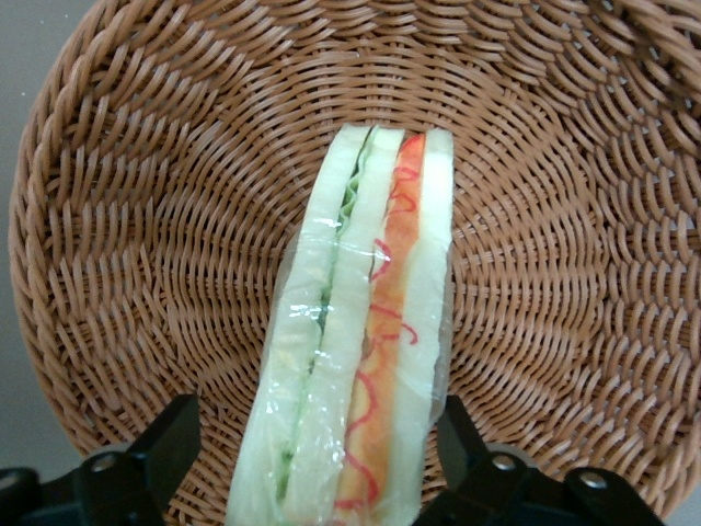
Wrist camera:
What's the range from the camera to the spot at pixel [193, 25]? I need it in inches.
Roughly 6.3in.
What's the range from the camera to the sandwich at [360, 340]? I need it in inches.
Roughly 4.8in.
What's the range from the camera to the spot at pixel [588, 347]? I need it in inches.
Roughly 8.0in.
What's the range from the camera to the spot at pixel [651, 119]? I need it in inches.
Roughly 6.1in.
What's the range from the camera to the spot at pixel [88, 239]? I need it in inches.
Roughly 7.2in.
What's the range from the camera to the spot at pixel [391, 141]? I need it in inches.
Roughly 6.5in.
